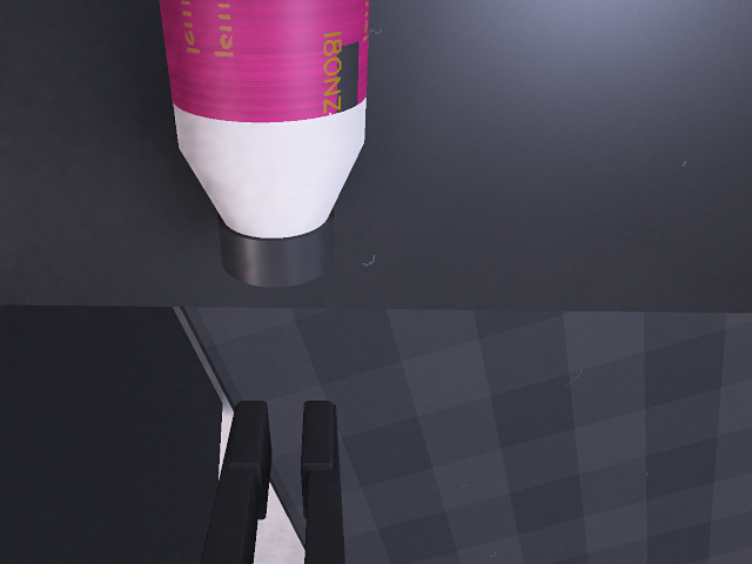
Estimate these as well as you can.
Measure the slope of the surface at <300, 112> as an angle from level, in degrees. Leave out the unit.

16

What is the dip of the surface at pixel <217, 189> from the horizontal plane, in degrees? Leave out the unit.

49

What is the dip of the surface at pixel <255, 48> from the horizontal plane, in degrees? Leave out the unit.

6

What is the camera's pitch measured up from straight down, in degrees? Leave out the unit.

33

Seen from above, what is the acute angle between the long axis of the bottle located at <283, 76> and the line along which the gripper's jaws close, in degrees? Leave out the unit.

90

